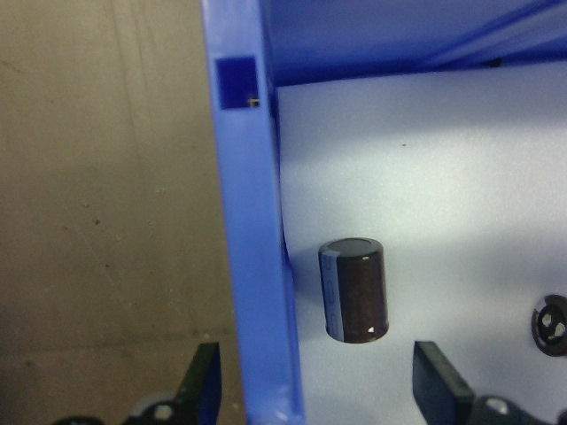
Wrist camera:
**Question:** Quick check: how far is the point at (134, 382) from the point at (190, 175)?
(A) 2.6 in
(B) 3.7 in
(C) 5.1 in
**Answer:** C

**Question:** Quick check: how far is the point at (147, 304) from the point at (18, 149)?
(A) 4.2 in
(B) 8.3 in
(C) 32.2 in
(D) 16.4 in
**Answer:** A

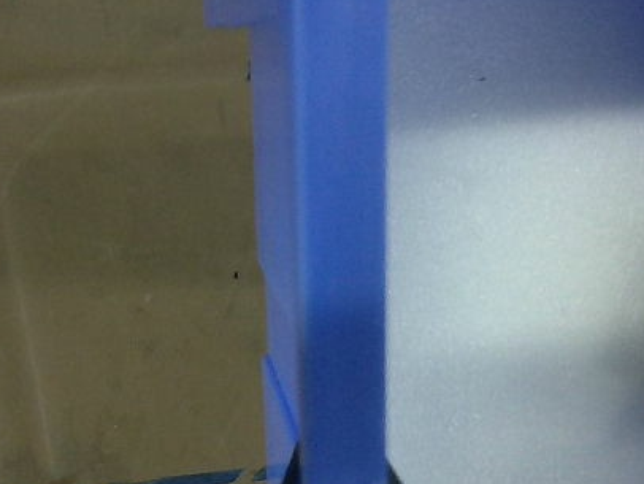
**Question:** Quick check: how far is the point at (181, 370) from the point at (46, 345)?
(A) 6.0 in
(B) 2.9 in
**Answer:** B

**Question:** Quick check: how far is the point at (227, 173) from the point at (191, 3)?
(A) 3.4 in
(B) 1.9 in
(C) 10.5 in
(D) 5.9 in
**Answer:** A

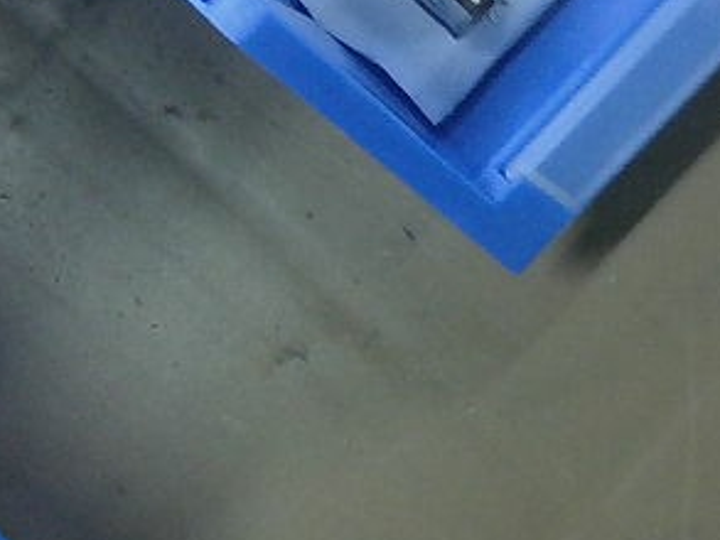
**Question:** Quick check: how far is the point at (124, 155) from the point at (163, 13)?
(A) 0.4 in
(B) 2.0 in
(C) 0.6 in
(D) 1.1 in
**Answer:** B

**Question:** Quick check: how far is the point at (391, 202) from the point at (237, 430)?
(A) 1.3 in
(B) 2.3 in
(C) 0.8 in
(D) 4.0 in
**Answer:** D

